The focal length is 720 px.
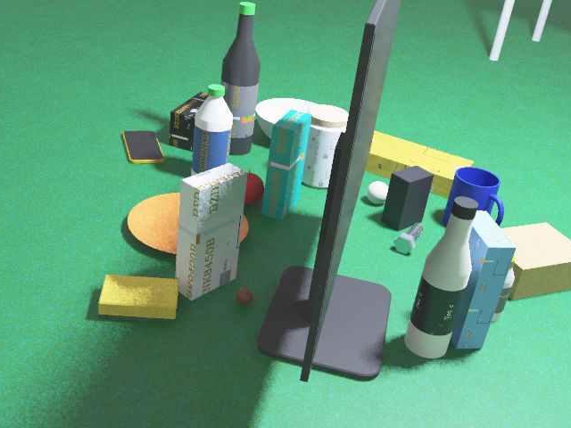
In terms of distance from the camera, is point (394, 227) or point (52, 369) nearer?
point (52, 369)

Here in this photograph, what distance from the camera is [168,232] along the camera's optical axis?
1.195m

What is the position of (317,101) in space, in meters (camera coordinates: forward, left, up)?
(1.822, -0.079, 0.283)

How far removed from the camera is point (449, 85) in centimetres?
206.0

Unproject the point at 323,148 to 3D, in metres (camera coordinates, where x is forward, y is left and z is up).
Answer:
(1.363, -0.071, 0.123)

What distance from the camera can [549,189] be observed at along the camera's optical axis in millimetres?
1539

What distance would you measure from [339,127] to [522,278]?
42.8 cm

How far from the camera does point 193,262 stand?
3.339ft

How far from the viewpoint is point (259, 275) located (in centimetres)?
113.0

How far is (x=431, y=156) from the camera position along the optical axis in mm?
1505

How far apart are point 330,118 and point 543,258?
1.468ft

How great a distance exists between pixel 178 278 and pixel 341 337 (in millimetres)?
249

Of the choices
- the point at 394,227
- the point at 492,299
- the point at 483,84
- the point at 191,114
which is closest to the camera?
the point at 492,299

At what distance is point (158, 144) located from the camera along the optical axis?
1.470 metres

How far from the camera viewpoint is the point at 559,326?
1115 millimetres

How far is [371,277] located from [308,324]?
0.184 metres

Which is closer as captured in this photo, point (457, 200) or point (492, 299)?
point (457, 200)
